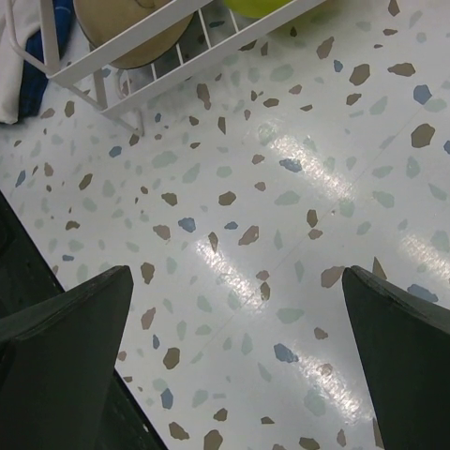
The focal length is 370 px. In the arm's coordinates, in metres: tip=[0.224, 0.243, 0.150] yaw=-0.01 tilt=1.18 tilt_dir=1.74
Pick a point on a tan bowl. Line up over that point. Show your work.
Tan bowl: at (103, 19)
Going straight down, the gripper lands at: (310, 300)
Offset right in the image ≈ -0.129 m
Offset up in the image ≈ 0.213 m
Image right, in the arm's axes = (cos(yaw), sin(yaw)) = (cos(-0.01), sin(-0.01)) = (1.000, -0.010)
Image up, in the arm's axes = (-sin(yaw), cos(yaw)) = (0.010, 1.000)
Move = offset right × image right + offset up × image up = -0.129 × (1.000, -0.010) + 0.213 × (0.010, 1.000) = (-0.127, 0.214) m
Target = tip + move = (0.224, 0.243) + (-0.127, 0.214) = (0.097, 0.457) m
Distance to move = √((-0.127)² + 0.214²) = 0.249 m
Already lined up (within 0.02 m)? 0.249 ≥ 0.02, so no
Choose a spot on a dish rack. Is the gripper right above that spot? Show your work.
Dish rack: at (217, 46)
Going straight down, the gripper lands at: (310, 300)
Offset right in the image ≈ -0.046 m
Offset up in the image ≈ 0.186 m
Image right, in the arm's axes = (cos(yaw), sin(yaw)) = (cos(-0.01), sin(-0.01)) = (1.000, -0.010)
Image up, in the arm's axes = (-sin(yaw), cos(yaw)) = (0.010, 1.000)
Move = offset right × image right + offset up × image up = -0.046 × (1.000, -0.010) + 0.186 × (0.010, 1.000) = (-0.044, 0.186) m
Target = tip + move = (0.224, 0.243) + (-0.044, 0.186) = (0.180, 0.429) m
Distance to move = √((-0.044)² + 0.186²) = 0.191 m
Lined up (within 0.02 m)? 0.191 ≥ 0.02, so no
